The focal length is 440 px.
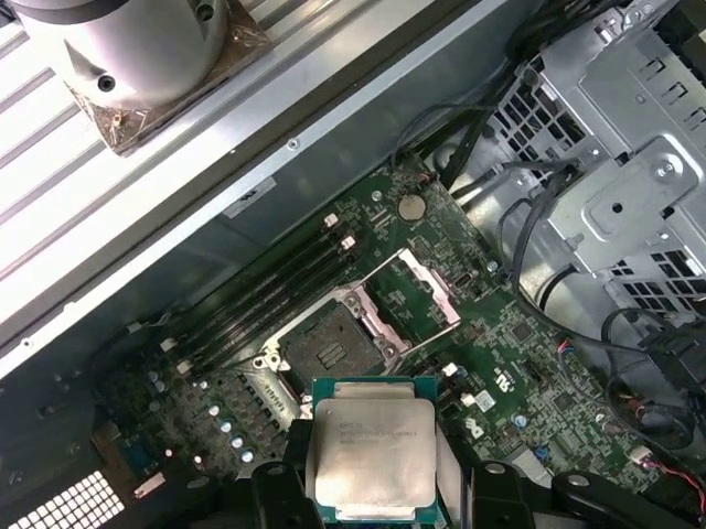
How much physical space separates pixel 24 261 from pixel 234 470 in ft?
0.799

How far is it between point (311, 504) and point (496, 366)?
254mm

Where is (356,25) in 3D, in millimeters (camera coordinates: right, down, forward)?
(6, -206, 368)

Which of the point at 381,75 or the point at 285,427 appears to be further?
the point at 285,427

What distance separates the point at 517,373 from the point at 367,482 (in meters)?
0.204

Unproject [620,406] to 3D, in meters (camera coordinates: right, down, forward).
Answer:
(0.194, 0.098, 0.311)

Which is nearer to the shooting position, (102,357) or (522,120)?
(102,357)

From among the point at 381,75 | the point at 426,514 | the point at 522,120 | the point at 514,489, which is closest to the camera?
the point at 514,489

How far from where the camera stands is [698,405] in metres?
0.252

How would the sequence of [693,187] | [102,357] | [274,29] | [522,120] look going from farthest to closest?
[274,29], [522,120], [102,357], [693,187]

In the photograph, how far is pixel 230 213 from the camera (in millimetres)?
223

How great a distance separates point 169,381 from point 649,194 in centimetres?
33.9

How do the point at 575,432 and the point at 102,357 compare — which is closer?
the point at 102,357

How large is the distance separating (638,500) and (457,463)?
0.139 feet

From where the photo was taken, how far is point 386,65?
0.184m

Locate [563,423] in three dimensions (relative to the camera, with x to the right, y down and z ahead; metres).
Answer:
(0.155, 0.113, 0.317)

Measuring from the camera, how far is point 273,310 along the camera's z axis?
0.326 metres

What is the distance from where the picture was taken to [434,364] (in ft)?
1.019

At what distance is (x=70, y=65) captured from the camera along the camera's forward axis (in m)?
0.316

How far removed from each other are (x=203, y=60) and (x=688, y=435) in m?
0.451

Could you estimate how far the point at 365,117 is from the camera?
0.755 feet

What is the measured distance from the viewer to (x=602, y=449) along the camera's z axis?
31.5 centimetres

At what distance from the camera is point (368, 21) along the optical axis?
0.368 metres
